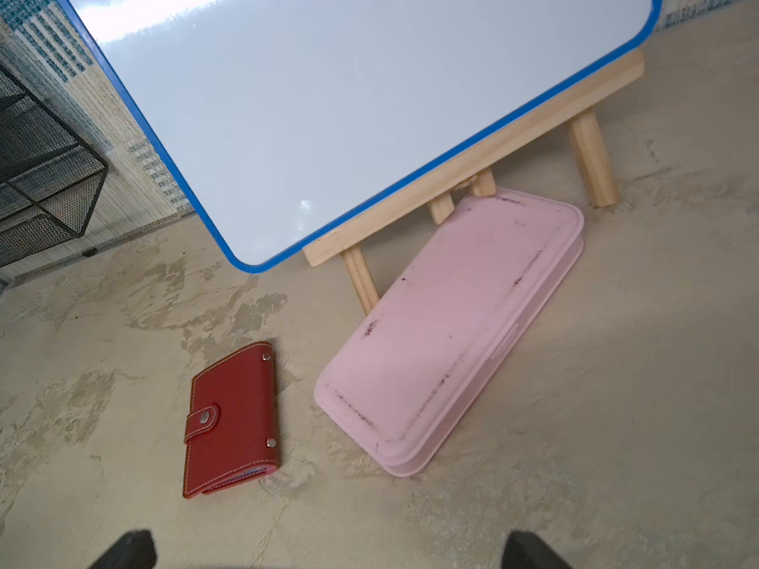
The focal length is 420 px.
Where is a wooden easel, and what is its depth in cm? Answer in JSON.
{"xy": [572, 108], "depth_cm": 24.8}
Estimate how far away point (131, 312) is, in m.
0.52
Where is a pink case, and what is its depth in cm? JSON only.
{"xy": [398, 387], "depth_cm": 26.3}
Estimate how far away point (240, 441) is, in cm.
31.2
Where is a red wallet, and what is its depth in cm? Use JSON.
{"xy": [232, 454], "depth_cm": 30.9}
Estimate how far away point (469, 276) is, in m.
0.28
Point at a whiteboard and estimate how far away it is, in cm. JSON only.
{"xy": [307, 74], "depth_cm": 25.2}
